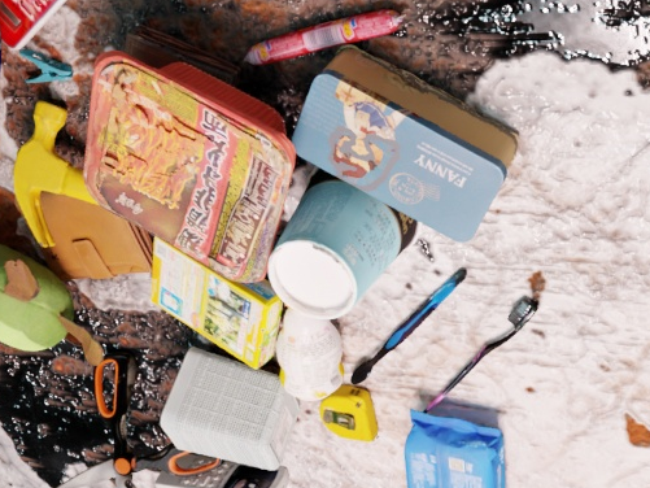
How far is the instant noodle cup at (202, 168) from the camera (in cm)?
99.5
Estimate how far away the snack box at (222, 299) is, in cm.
114.4
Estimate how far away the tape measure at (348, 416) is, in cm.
119.1
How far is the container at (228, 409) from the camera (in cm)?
119.9
